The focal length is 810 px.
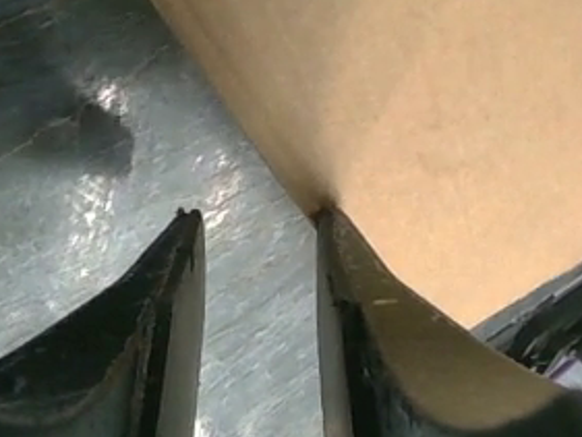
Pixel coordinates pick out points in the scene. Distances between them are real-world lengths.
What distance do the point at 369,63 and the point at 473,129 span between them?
4.0cm

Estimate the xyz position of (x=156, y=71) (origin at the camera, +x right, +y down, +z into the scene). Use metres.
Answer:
(-0.022, -0.025, 0.133)

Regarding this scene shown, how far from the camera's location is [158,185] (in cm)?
15.5

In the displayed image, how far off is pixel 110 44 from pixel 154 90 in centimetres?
1.5

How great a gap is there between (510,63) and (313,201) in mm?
40

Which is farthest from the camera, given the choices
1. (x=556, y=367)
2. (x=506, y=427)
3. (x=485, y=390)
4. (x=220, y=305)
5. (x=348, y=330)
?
(x=556, y=367)

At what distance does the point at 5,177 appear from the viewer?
126 millimetres

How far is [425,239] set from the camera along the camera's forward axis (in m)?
0.175

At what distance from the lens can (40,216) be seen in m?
0.138

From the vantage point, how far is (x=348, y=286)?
107 mm

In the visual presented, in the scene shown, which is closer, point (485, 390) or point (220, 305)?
point (485, 390)

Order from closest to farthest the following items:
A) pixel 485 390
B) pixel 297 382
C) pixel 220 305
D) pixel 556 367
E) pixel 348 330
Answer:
pixel 485 390 < pixel 348 330 < pixel 220 305 < pixel 297 382 < pixel 556 367

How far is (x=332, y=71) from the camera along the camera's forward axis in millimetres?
108

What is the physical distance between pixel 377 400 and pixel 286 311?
168 mm

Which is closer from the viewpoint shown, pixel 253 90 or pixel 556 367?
pixel 253 90

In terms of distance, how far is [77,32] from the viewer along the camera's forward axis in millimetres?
116

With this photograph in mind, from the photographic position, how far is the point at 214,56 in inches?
3.82

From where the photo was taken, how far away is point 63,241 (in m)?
0.147

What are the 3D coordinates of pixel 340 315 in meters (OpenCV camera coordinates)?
(0.006, 0.012, 0.101)

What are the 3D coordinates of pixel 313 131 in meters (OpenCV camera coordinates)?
(0.003, -0.013, 0.119)

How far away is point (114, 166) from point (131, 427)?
0.255ft

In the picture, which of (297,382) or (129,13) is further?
(297,382)

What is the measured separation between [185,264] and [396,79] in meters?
0.041
